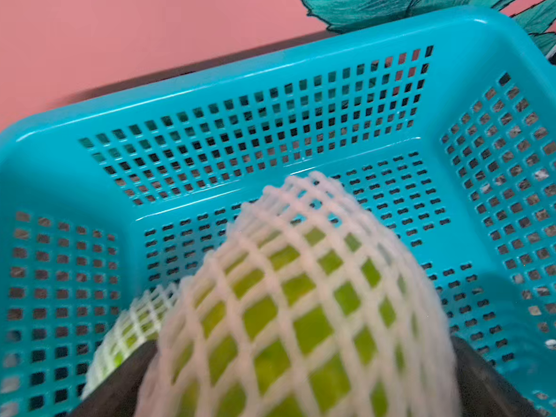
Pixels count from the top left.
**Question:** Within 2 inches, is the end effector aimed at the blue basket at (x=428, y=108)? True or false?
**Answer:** False.

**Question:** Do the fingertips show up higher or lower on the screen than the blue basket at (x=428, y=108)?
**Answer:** Lower.

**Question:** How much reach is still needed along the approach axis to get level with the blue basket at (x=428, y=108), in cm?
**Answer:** 20.0 centimetres.

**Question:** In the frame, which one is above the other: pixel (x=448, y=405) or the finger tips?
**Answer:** The finger tips.

